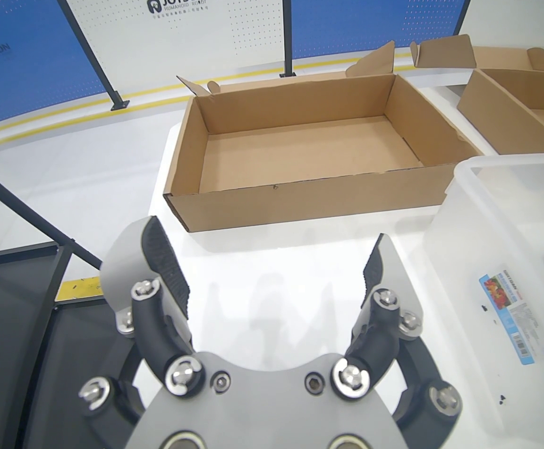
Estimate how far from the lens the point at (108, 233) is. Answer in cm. 91.8cm.
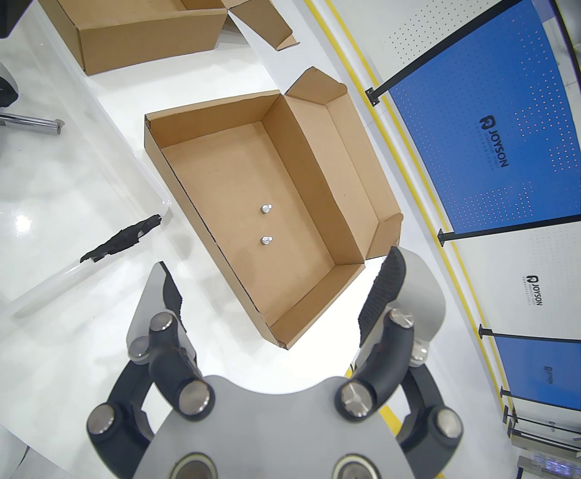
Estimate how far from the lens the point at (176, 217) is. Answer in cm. 29.9cm.
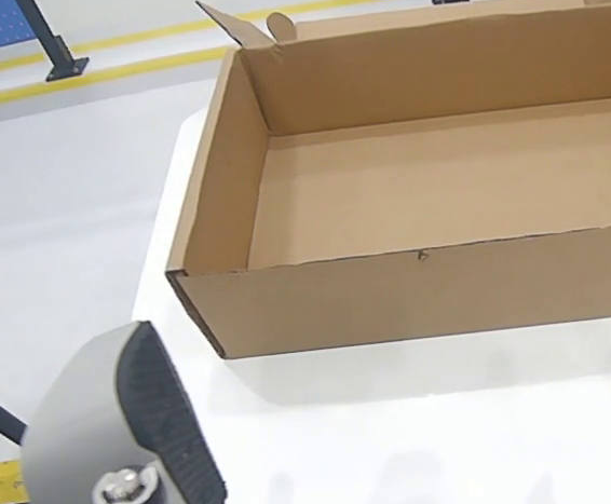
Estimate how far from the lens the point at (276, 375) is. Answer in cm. 26.1cm.
